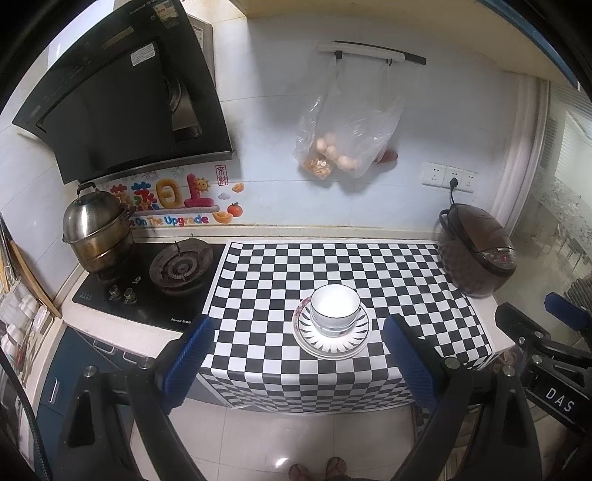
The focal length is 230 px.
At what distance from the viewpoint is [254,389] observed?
519mm

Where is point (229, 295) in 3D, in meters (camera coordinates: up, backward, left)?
(-0.142, -0.682, 0.212)

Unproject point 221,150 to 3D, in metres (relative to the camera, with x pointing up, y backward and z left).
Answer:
(0.305, -0.616, 0.229)

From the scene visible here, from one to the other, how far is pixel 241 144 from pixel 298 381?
726 mm

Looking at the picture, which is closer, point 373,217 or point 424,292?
point 424,292

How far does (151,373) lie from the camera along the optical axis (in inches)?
2.63

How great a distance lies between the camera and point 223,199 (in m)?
0.83

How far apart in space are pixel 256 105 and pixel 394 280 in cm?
72.7

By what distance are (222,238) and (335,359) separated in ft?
2.15

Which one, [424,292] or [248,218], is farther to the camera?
[248,218]

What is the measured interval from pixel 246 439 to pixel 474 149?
66.39 inches

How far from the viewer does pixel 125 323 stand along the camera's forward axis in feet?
1.87

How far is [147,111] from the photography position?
39.8cm

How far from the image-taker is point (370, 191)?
2.555 feet

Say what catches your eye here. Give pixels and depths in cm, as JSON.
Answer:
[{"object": "desk", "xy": [333, 266], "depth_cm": 77.6}, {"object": "striped plates", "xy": [335, 345], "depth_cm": 51.9}]

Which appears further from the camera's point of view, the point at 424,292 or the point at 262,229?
the point at 262,229

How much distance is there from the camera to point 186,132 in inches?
22.71

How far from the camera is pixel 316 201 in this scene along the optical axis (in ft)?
2.71
